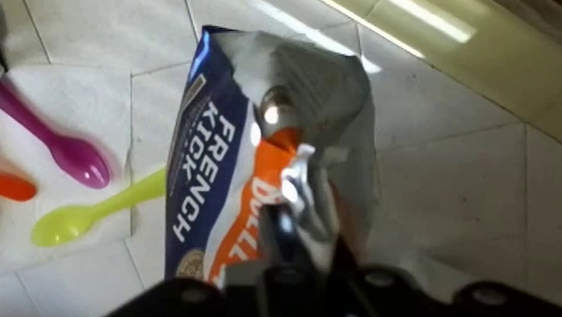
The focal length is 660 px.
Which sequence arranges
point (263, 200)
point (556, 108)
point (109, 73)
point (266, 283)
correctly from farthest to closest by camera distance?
1. point (556, 108)
2. point (109, 73)
3. point (263, 200)
4. point (266, 283)

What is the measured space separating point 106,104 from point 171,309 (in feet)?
1.301

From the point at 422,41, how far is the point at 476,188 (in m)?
0.140

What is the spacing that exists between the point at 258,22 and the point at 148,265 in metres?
0.240

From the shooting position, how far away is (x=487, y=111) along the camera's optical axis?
0.518m

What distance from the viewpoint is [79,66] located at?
0.470 meters

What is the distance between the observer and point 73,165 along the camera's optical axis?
0.500 metres

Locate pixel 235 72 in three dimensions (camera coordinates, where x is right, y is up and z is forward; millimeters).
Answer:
(-15, 27, 208)

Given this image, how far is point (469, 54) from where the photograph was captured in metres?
0.489

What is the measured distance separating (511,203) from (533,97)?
9.6 centimetres

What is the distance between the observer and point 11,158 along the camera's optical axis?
0.503 meters

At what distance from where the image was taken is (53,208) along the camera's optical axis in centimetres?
53.1

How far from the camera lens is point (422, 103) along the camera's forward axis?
1.672 feet

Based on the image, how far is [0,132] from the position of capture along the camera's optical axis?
49.1cm

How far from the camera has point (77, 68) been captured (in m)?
0.471

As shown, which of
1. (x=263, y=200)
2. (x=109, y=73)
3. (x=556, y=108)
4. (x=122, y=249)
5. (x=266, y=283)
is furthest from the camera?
(x=122, y=249)

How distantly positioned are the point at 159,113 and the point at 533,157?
0.285 metres

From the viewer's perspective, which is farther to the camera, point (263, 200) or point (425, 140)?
point (425, 140)

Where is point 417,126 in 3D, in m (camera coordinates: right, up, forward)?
(0.099, 0.023, 0.520)

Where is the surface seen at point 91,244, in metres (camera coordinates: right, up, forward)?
(-0.164, -0.074, 0.555)

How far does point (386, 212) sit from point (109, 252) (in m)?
0.236

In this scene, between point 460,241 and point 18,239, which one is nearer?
point 18,239

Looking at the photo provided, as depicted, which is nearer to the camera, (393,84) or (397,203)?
(393,84)
